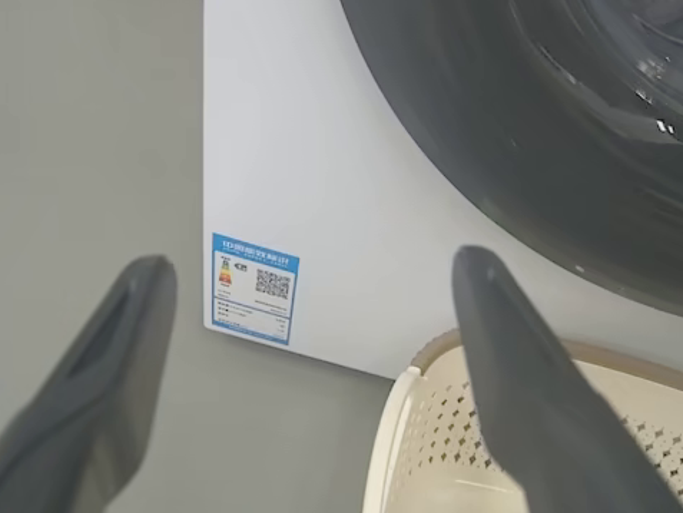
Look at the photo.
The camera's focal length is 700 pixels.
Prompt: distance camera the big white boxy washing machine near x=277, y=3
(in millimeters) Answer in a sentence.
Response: The z-distance from the camera to the big white boxy washing machine near x=277, y=3 is 351mm.

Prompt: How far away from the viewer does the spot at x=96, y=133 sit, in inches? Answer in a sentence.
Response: From the viewpoint of this photo, the spot at x=96, y=133 is 29.3in away.

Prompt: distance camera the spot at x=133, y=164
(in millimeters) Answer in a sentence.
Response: The camera is separated from the spot at x=133, y=164 by 720mm.

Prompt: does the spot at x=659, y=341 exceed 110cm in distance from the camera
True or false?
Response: false

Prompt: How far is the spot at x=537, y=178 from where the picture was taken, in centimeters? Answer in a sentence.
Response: From the viewpoint of this photo, the spot at x=537, y=178 is 35.2cm away.

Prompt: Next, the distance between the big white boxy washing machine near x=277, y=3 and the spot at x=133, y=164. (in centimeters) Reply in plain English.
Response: Straight-line distance, the big white boxy washing machine near x=277, y=3 to the spot at x=133, y=164: 41.2cm.

